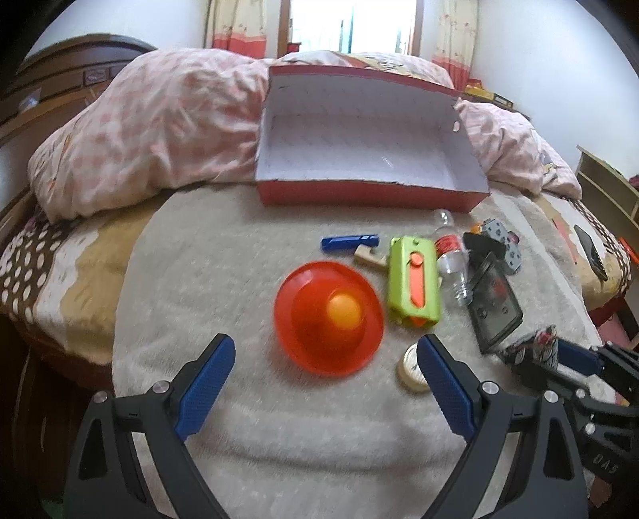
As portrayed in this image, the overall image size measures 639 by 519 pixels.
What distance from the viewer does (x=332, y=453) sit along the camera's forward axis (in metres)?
0.102

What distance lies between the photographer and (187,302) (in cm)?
16.7

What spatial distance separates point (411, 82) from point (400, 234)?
22.5 cm

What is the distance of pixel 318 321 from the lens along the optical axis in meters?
0.127

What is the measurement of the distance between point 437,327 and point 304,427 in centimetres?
11.7

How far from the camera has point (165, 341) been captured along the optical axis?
14.1 cm

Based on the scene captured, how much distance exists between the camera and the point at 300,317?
13.1 centimetres

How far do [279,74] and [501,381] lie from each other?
39.4 centimetres

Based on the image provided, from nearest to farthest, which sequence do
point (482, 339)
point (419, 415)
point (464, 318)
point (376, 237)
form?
1. point (419, 415)
2. point (482, 339)
3. point (464, 318)
4. point (376, 237)

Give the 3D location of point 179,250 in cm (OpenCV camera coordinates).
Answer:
(-13.9, -1.6, 20.5)

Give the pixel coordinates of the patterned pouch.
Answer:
(539, 341)

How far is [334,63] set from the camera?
0.977 feet

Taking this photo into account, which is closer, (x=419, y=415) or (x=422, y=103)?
(x=419, y=415)

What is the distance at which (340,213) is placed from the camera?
25.9 centimetres

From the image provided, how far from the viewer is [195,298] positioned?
170mm

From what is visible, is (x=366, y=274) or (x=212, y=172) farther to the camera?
(x=212, y=172)

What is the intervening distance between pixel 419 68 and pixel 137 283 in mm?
822

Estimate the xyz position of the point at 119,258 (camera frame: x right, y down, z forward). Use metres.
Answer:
(-0.233, -0.010, 0.206)
